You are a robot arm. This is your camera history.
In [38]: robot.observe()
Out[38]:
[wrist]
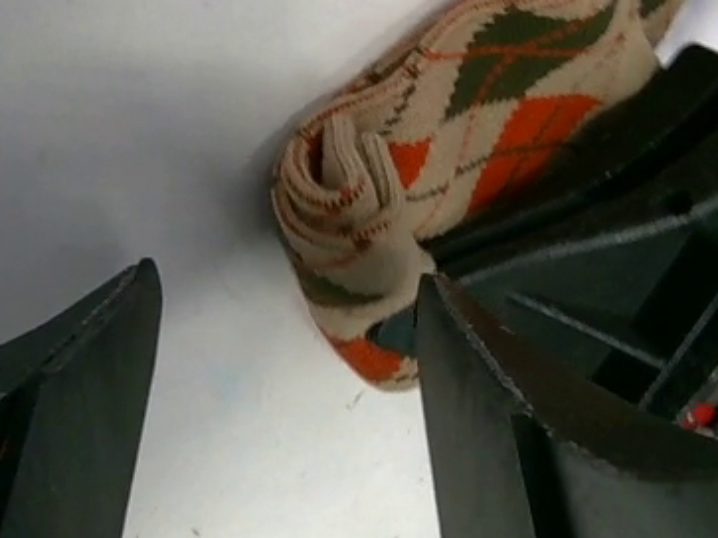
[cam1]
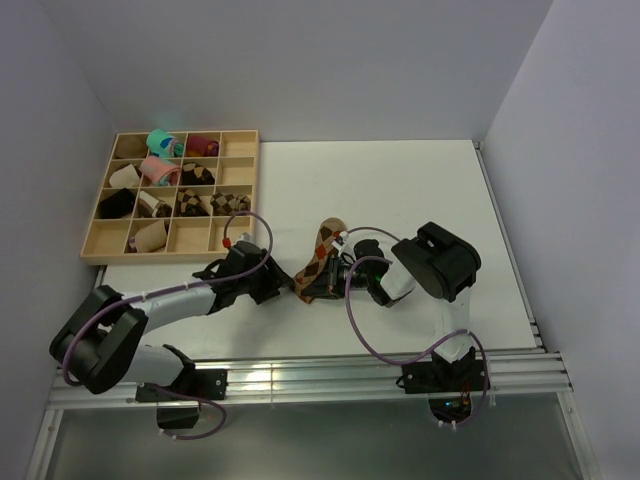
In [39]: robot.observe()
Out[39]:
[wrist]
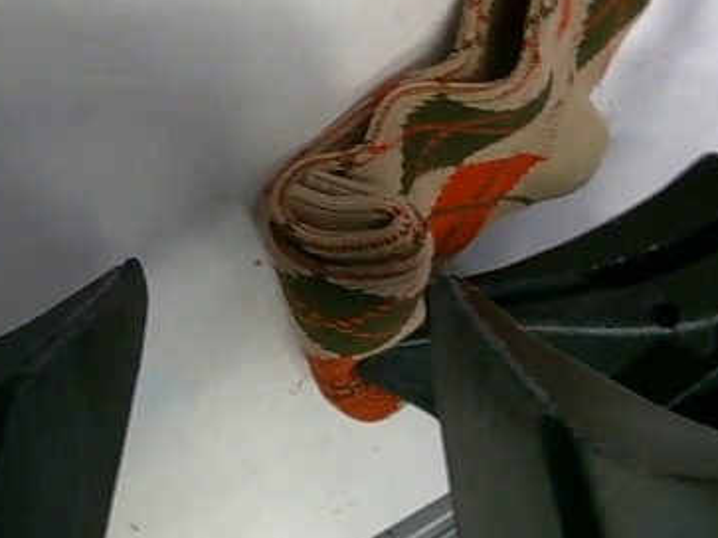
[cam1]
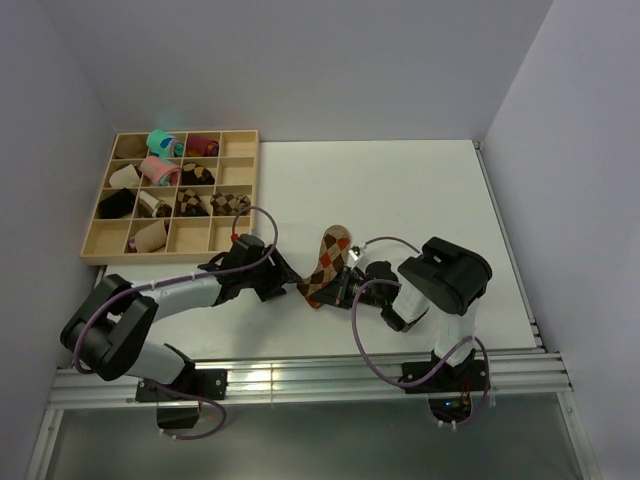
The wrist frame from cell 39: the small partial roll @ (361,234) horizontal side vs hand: right
